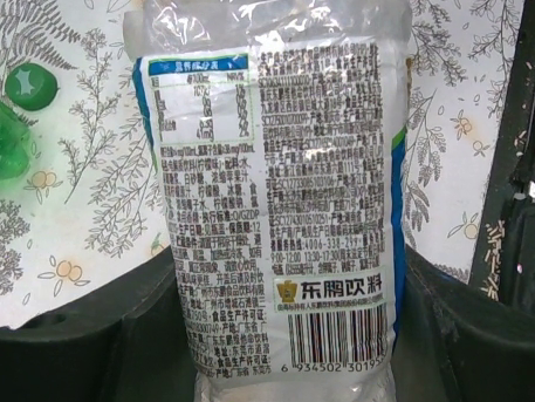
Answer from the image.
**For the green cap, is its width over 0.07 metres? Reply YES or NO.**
NO

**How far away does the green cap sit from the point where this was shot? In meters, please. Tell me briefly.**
0.293 metres, roughly.

